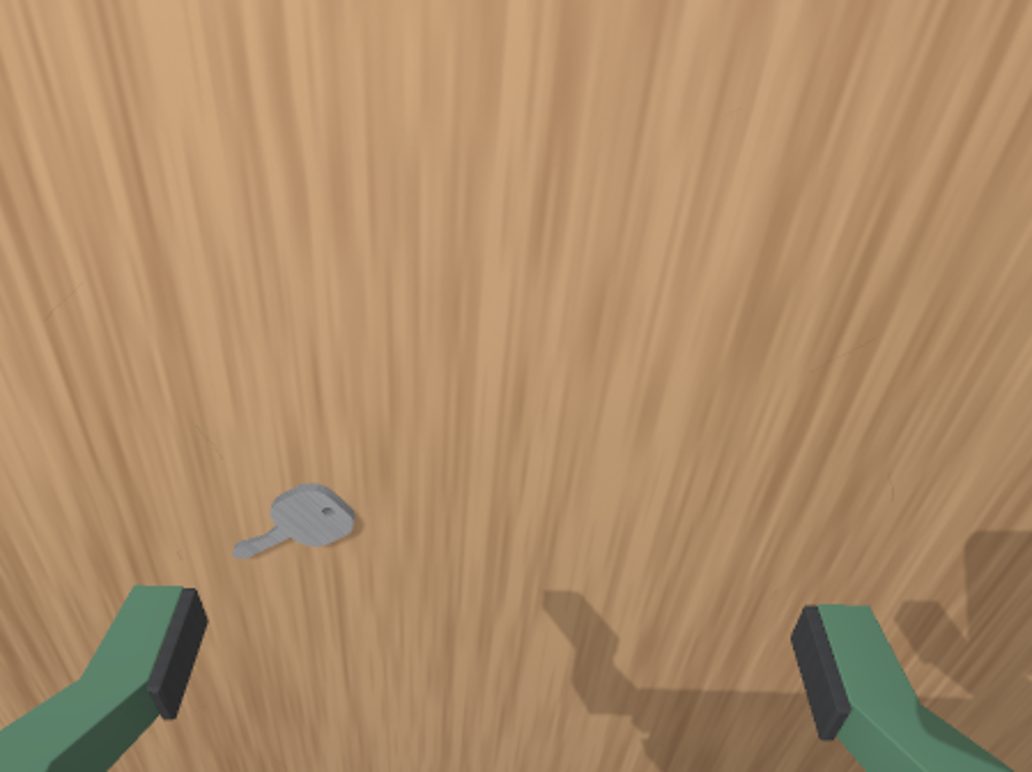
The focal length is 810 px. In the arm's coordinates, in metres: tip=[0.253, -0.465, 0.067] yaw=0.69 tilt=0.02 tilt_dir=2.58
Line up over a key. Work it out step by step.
Key: at (302, 520)
Spot straight below the gripper: (506, 307)
Offset right in the picture: about -0.063 m
Offset up in the picture: about -0.080 m
Picture right, in the arm's axes = (cos(yaw), sin(yaw)) = (cos(0.69), sin(0.69)) = (0.771, 0.637)
Picture up, in the arm's axes = (-sin(yaw), cos(yaw)) = (-0.637, 0.771)
Move = offset right * picture right + offset up * picture up = -0.063 * (0.771, 0.637) + (-0.080) * (-0.637, 0.771) = (0.002, -0.102) m
Goal = tip + move = (0.253, -0.465) + (0.002, -0.102) = (0.255, -0.567) m
Length of the move = sqrt(0.002^2 + (-0.102)^2) = 0.102 m
Lined up to begin with (within 0.02 m)? 0.102 >= 0.02, so no
